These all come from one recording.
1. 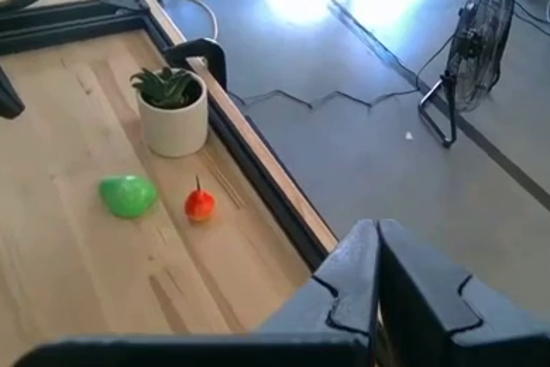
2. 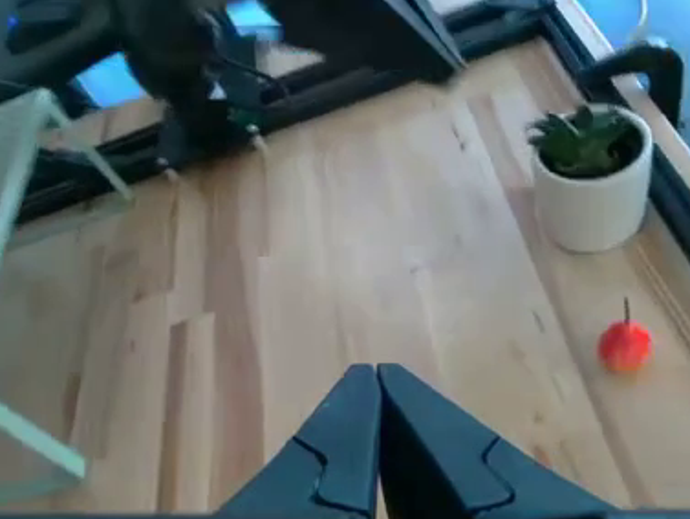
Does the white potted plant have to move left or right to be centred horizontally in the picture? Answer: Left.
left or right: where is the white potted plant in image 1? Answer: Left.
